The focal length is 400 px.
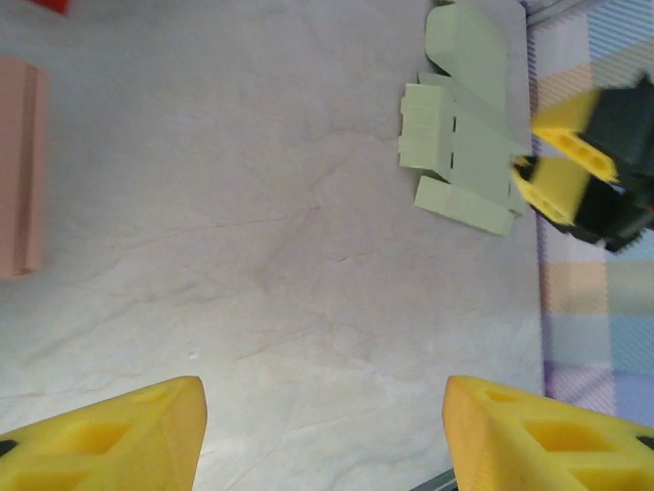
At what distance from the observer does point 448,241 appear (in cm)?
49.1

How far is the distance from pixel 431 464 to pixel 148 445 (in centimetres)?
45.4

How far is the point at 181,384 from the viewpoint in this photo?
0.084m

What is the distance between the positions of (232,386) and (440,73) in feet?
1.460

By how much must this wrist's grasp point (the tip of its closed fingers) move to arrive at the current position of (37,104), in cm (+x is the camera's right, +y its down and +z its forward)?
(-13.9, -10.4, 10.0)

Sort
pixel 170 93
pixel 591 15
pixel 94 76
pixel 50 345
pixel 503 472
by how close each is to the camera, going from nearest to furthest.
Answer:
1. pixel 503 472
2. pixel 50 345
3. pixel 94 76
4. pixel 170 93
5. pixel 591 15

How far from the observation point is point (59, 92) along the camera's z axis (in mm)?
235

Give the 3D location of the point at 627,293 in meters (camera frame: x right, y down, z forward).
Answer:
(0.493, 0.074, 0.637)

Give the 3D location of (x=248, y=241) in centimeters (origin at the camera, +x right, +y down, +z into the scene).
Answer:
(-5.6, -0.4, 31.1)

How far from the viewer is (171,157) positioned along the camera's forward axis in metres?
0.276

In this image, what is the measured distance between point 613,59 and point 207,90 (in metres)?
0.718

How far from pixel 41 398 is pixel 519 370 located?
1.950ft

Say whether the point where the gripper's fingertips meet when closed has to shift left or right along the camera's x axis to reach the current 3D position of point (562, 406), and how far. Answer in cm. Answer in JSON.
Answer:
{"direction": "right", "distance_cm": 4.3}

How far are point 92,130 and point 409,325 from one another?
339 millimetres

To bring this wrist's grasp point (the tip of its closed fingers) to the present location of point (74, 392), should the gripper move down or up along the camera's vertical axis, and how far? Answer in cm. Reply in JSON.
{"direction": "down", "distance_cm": 4.8}

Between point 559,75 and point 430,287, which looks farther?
point 559,75

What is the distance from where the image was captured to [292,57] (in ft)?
1.158

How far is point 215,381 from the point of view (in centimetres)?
28.5

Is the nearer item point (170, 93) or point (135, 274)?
point (135, 274)

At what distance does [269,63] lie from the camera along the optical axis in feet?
1.100

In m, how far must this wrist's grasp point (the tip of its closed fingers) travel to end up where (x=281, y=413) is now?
0.248

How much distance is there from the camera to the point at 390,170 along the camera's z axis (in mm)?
430

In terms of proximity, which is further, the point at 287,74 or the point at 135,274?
the point at 287,74

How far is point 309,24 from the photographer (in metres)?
0.368

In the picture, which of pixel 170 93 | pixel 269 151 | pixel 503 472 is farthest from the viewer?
pixel 269 151

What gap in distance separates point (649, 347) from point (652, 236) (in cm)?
17.1

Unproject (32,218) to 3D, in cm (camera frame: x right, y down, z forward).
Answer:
(-13.8, -1.4, 19.0)
